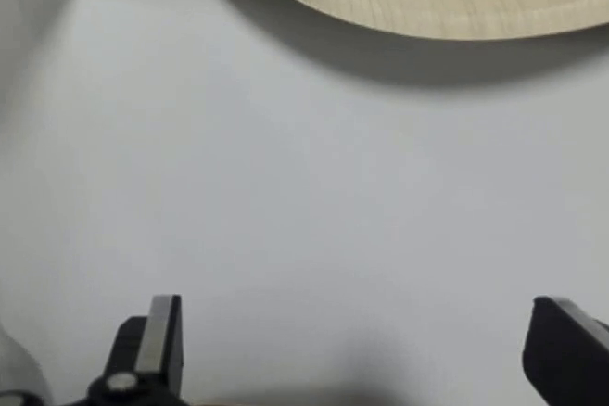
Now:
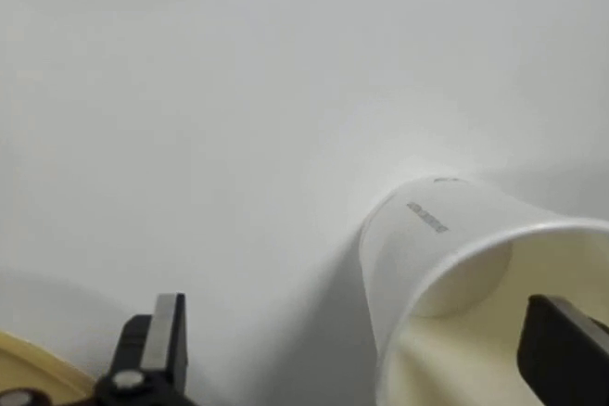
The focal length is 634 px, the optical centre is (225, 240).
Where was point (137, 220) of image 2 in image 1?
hidden
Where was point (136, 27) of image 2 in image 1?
[594, 212]
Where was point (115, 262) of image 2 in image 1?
out of view
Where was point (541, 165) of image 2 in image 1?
out of view
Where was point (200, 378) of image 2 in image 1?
out of view
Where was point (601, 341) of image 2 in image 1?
on the gripper
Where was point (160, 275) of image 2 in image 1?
out of view
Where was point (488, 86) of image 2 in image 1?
out of view
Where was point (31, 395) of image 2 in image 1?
on the gripper
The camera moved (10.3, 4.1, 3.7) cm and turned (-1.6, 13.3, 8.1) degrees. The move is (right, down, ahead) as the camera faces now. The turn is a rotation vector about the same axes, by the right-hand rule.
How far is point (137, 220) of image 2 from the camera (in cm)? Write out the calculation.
Match in image 1: hidden, so can't triangulate
Depth: about 23.7 cm
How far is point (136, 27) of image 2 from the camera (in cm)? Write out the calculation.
Match in image 1: (594, 212)
Lens distortion: small
With the camera's turn undone = (594, 212) rotated by (1.6, -13.3, -8.1) degrees = (411, 161)
Disparity in x = 411 - 136 = 275 px
Pixels from centre = 411 - 225 = 186 px
Depth = (focal length * move right - pixels from centre * move ahead) / disparity = (634 * 10.3 - 186 * 3.7) / 275 = (6530.2 - 688.2) / 275 = 5842 / 275 = 21.2 cm
